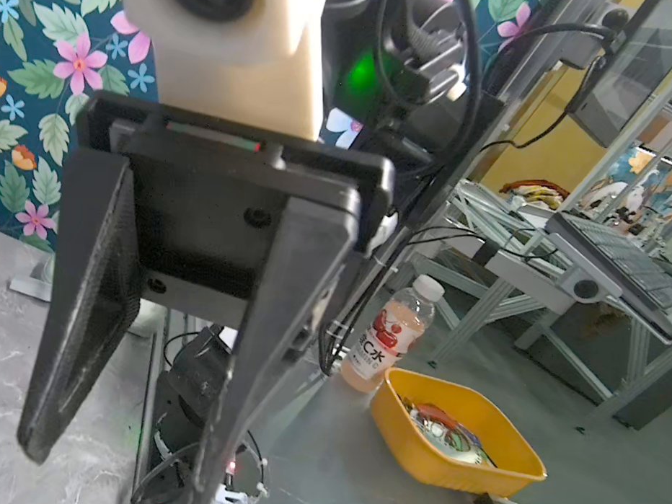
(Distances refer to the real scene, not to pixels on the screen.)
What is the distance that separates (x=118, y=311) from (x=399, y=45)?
0.180 m

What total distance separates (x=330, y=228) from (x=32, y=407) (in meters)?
0.093

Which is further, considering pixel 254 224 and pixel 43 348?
pixel 254 224

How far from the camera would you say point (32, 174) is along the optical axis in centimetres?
63.6

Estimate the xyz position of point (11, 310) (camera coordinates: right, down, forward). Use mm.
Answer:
(-388, 67, 503)

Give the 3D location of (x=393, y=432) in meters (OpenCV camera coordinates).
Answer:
(0.071, 0.243, 0.750)

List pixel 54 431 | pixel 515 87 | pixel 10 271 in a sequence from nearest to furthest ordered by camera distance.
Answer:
pixel 54 431
pixel 10 271
pixel 515 87

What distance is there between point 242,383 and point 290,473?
0.522 metres

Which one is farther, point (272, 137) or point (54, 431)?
point (272, 137)

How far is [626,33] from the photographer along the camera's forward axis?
0.572 metres

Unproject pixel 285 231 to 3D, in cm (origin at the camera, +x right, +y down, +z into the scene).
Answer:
(-1.5, -0.5, 14.0)

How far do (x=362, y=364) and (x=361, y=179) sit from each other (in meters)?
0.684

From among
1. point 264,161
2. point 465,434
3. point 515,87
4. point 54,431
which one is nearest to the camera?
point 54,431

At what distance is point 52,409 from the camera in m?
0.114

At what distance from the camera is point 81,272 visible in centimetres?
12.1

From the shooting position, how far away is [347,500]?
623 millimetres

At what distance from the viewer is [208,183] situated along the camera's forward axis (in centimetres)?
14.6

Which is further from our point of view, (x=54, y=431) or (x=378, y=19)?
(x=378, y=19)

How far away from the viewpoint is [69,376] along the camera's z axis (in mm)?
119

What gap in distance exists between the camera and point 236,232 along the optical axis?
6.27 inches

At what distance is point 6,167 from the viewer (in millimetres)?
621

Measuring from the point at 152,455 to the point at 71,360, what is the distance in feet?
1.365

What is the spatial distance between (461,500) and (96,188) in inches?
30.22
